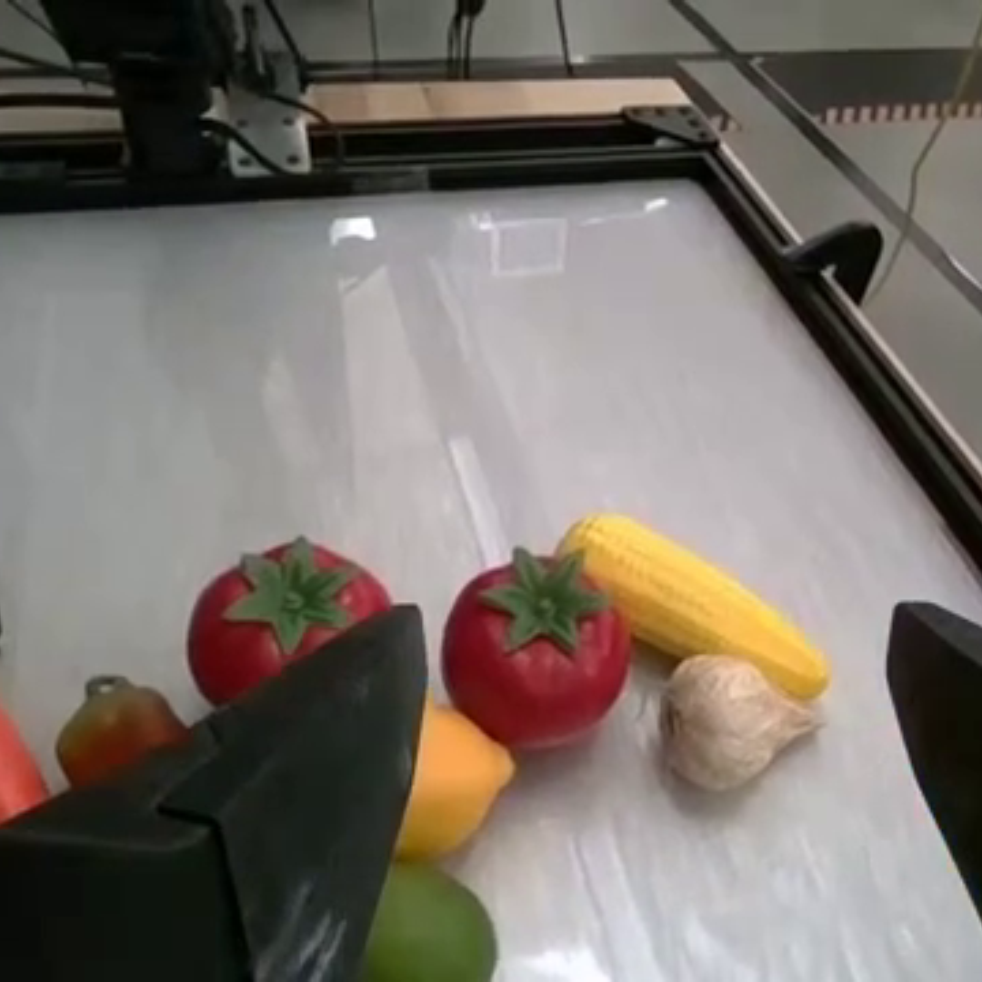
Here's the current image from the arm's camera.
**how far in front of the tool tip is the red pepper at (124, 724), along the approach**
155 millimetres

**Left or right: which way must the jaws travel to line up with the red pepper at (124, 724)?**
Left

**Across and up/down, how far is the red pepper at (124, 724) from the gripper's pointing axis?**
163 millimetres to the left, 121 millimetres down

